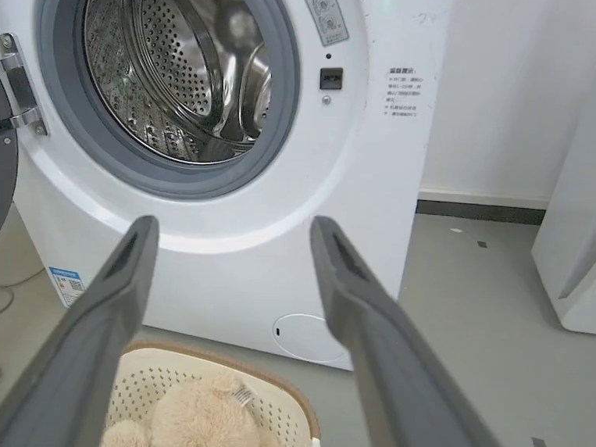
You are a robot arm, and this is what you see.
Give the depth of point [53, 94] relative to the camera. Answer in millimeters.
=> 460 millimeters
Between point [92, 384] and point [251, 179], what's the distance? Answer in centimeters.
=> 43.0 centimeters
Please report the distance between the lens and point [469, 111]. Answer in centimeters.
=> 86.9 centimeters
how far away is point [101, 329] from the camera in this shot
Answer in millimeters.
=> 71 millimeters
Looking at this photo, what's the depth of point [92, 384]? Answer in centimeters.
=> 6.3 centimeters
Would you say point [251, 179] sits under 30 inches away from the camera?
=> yes
